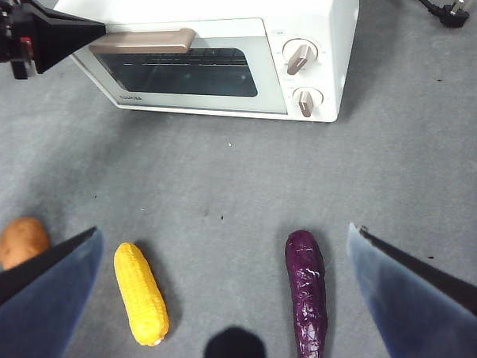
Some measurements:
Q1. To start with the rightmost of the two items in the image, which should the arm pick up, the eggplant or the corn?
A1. The eggplant.

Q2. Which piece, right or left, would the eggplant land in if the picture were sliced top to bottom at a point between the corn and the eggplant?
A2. Right.

